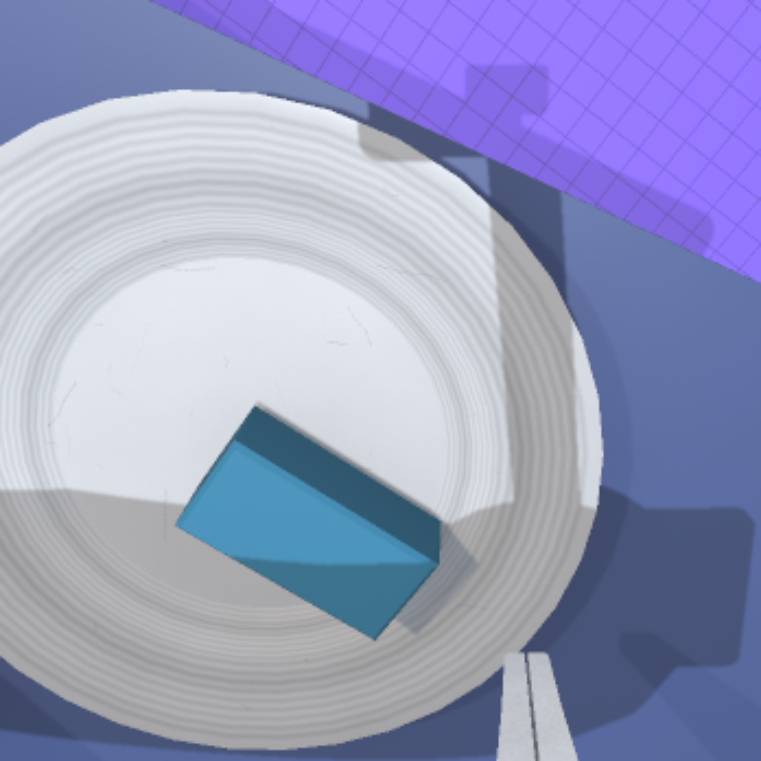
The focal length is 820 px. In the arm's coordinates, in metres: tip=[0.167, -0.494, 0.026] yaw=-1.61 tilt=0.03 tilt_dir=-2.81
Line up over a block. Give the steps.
Block: pixel (313, 525)
Where the gripper would land: (514, 558)
Error right in the picture ≈ -0.046 m
Error up in the picture ≈ 0.019 m
Picture right, in the arm's axes = (cos(yaw), sin(yaw)) = (cos(-1.61), sin(-1.61)) = (-0.039, -0.999)
Picture up, in the arm's axes = (-sin(yaw), cos(yaw)) = (0.999, -0.039)
Move = error right × picture right + error up × picture up = -0.046 × (-0.039, -0.999) + 0.019 × (0.999, -0.039) = (0.021, 0.045) m
New position = tip + move = (0.167, -0.494) + (0.021, 0.045) = (0.188, -0.449) m
Distance to move = √(0.021² + 0.045²) = 0.050 m
Lined up already (within 0.02 m)? 0.050 ≥ 0.02, so no
